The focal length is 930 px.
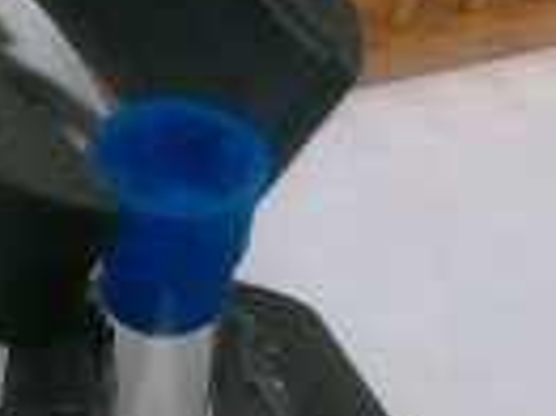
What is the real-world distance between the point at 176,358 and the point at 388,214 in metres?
0.217

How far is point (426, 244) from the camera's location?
0.291 m

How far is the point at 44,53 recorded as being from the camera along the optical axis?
13.29 inches

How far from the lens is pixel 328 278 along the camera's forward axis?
0.900ft

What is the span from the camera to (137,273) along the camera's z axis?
2.85 inches

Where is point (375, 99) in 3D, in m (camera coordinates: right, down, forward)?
(0.032, -0.037, 0.344)

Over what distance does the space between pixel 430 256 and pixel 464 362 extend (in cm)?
4.0

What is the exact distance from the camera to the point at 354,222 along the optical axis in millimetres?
293

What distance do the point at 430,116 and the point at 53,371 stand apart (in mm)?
277

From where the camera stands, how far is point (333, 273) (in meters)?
0.276

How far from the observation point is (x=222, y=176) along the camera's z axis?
0.072 metres

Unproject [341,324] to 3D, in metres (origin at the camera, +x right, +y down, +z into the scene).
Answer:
(0.016, 0.032, 0.262)

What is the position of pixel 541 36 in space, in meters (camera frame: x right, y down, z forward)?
(0.092, -0.061, 0.374)

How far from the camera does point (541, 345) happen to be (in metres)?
0.267

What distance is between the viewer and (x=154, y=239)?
70 millimetres
